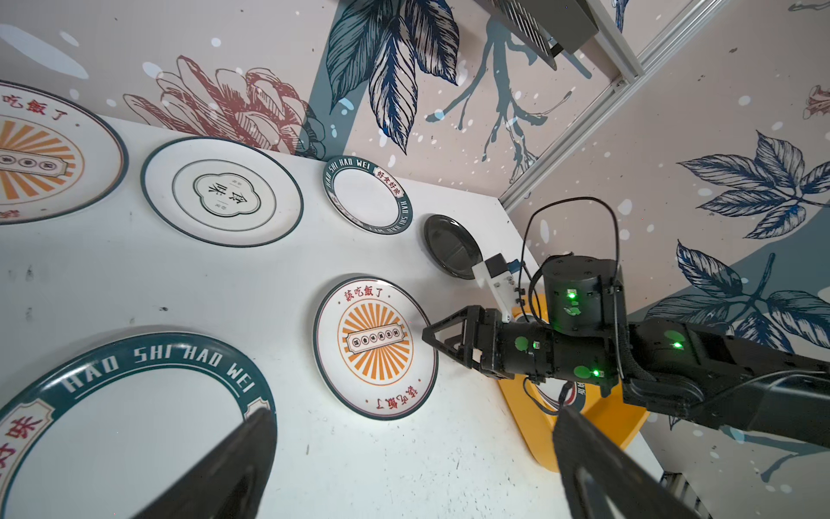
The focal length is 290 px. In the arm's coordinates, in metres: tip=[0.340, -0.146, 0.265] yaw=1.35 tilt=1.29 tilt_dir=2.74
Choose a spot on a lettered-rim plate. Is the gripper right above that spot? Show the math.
Lettered-rim plate: at (174, 350)
Spot straight below the gripper: (255, 508)
Error right in the picture ≈ -0.107 m
Error up in the picture ≈ 0.100 m
Picture right, in the arm's axes = (cos(yaw), sin(yaw)) = (cos(1.35), sin(1.35)) = (0.219, 0.976)
Picture up, in the arm's axes = (-sin(yaw), cos(yaw)) = (-0.976, 0.219)
Move = error right × picture right + error up × picture up = -0.107 × (0.219, 0.976) + 0.100 × (-0.976, 0.219) = (-0.121, -0.083) m
Target = tip + move = (0.340, -0.146) + (-0.121, -0.083) = (0.219, -0.229) m
Distance to move = √((-0.121)² + (-0.083)²) = 0.147 m
Lined up (within 0.02 m)? 0.147 ≥ 0.02, so no
